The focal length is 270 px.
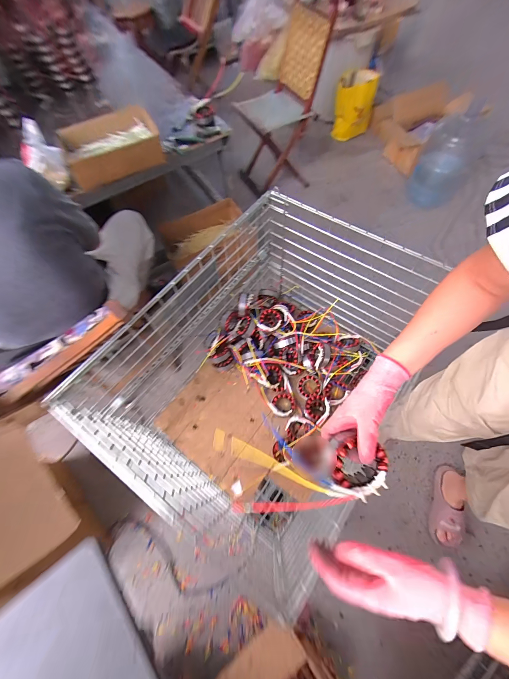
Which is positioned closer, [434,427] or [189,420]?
[434,427]

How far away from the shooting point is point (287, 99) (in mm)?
1279

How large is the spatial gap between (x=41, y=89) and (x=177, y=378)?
1493 millimetres

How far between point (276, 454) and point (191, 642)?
0.621 metres

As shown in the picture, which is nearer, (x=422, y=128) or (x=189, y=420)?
(x=189, y=420)

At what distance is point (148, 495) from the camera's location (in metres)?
0.476

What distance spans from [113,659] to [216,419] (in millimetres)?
737

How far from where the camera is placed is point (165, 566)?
3.037 feet

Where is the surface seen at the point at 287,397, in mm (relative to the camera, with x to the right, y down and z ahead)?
(123, 216, 1009)

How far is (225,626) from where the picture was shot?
0.869 m

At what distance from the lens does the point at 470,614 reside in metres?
0.268

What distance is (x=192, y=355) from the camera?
98.0 centimetres

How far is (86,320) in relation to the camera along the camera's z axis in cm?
68.6

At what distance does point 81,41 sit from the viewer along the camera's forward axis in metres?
1.471

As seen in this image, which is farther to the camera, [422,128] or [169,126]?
[422,128]

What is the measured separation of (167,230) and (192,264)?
2.222 ft

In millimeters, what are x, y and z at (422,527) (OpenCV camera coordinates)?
(583, 653, 948)

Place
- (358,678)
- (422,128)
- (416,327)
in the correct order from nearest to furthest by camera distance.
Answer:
(416,327)
(358,678)
(422,128)

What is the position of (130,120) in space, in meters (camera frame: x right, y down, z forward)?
(-0.441, -0.778, 0.972)

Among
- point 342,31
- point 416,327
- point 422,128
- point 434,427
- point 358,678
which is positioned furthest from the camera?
point 422,128

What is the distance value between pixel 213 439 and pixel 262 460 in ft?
0.623

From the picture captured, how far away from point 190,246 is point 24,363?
0.808 m

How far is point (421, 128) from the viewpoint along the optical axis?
5.151 ft
